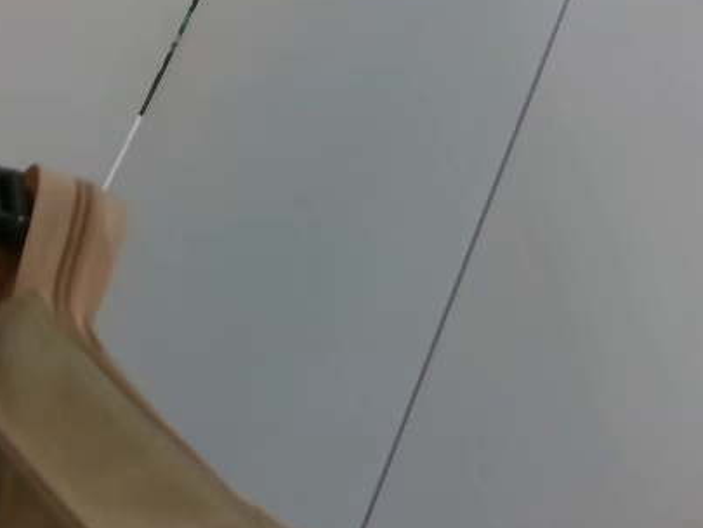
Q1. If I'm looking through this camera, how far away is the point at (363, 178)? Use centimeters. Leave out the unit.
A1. 77.7

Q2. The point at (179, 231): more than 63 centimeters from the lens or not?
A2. Yes.

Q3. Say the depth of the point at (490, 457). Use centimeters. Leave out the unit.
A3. 63.0

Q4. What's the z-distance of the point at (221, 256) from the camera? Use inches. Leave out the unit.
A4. 32.9

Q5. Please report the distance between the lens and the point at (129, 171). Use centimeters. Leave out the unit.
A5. 94.3

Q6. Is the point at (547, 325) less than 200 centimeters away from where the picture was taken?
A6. Yes.

